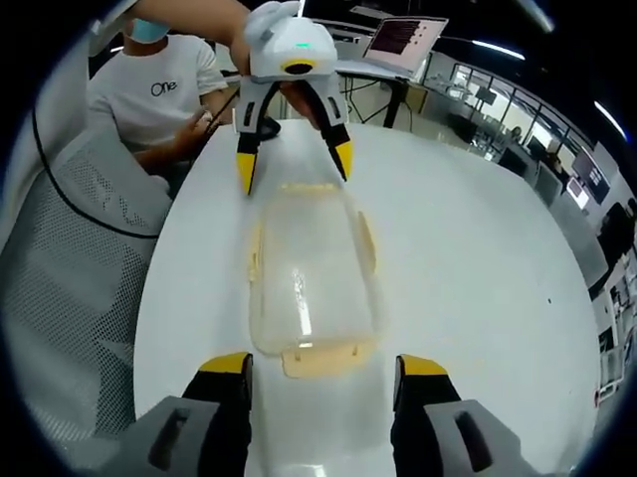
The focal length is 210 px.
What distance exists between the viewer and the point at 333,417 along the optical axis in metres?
0.12

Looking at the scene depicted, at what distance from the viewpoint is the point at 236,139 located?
1.076 feet

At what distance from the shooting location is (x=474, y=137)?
10.194 feet

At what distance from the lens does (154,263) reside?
17.0cm

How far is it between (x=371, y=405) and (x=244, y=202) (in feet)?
0.80

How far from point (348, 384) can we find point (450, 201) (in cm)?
30.7

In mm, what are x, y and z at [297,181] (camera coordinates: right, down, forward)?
(-29, -96, 262)

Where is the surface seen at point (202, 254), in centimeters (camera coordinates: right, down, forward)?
(-11.5, 0.0, 18.4)

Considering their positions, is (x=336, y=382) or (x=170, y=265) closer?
(x=336, y=382)

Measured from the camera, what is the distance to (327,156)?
12.22 inches

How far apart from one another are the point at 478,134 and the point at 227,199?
5.24 m

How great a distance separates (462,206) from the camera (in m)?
0.29

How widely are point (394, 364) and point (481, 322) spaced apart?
0.12 m

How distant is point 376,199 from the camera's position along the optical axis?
0.849ft

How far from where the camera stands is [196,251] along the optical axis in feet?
0.61

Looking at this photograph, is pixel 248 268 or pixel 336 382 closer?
pixel 336 382

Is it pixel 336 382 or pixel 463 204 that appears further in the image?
pixel 463 204
